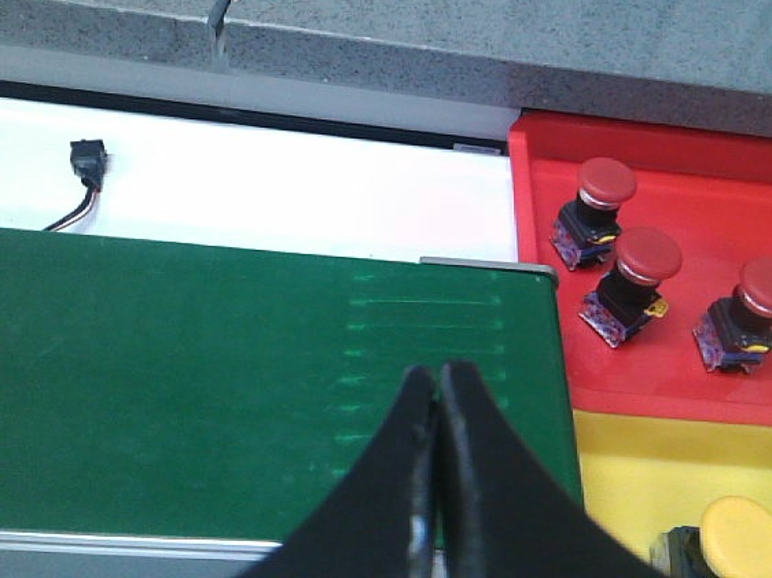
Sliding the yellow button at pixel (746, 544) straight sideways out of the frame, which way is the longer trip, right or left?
Left
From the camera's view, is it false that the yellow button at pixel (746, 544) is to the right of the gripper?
No
